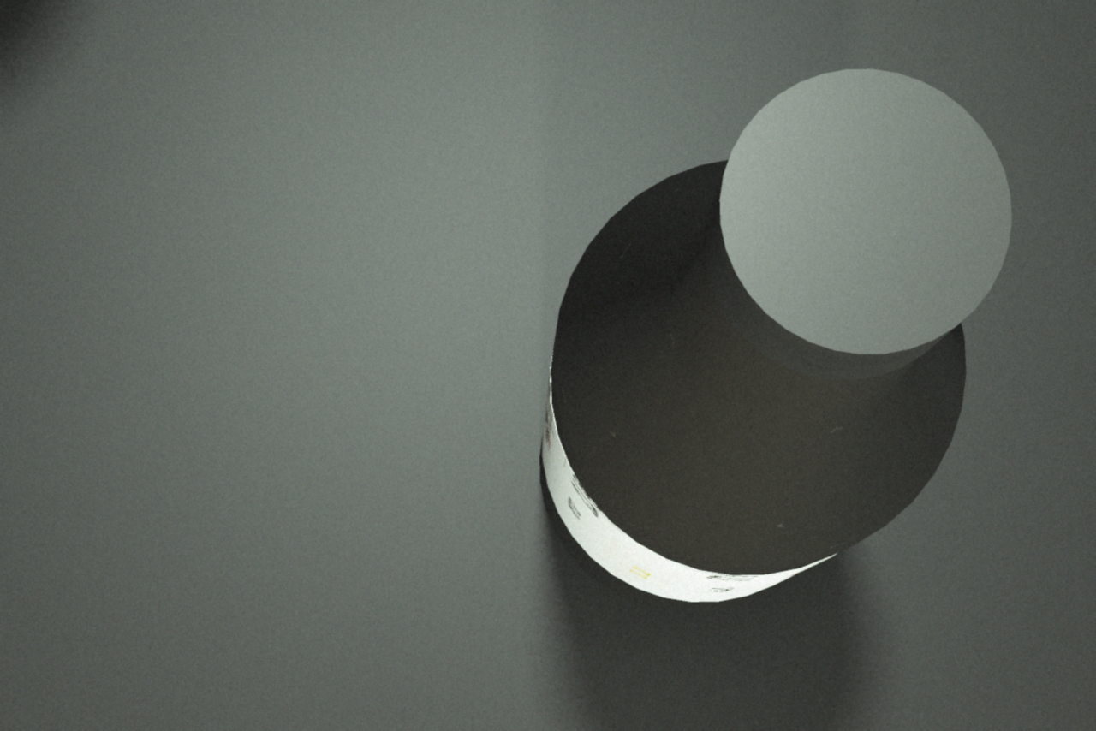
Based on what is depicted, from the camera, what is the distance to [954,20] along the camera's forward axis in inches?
18.31

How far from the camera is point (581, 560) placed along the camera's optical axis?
429 mm

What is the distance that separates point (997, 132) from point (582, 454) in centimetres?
18.9

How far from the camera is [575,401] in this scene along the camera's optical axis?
305 millimetres

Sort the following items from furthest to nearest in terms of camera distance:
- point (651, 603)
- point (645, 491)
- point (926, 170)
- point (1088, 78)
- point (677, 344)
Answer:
point (1088, 78) > point (651, 603) > point (645, 491) > point (677, 344) > point (926, 170)

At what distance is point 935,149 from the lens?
222 millimetres

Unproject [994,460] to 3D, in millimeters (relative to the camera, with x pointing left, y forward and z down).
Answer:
(-93, 450, 20)

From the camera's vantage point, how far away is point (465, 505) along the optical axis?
0.446 m

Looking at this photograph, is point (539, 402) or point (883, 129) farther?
point (539, 402)

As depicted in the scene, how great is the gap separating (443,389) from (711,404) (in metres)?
0.183

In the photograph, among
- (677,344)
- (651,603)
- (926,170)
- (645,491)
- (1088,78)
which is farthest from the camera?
(1088,78)

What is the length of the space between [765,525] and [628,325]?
0.113 feet

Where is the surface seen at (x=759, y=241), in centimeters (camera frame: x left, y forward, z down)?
(-2.2, 22.0, -1.3)

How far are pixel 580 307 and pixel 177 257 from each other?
0.171 metres

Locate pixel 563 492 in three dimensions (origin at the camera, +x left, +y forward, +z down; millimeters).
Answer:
(-3, 369, 22)

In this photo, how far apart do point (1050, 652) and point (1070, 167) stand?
0.339 feet

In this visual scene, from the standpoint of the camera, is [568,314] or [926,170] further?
[568,314]

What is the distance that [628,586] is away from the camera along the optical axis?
0.412 m

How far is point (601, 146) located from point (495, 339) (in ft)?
0.156

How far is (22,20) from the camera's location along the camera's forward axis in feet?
1.513

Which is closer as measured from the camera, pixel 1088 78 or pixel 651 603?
pixel 651 603

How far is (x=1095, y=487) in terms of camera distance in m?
0.449

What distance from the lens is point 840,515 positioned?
0.974ft
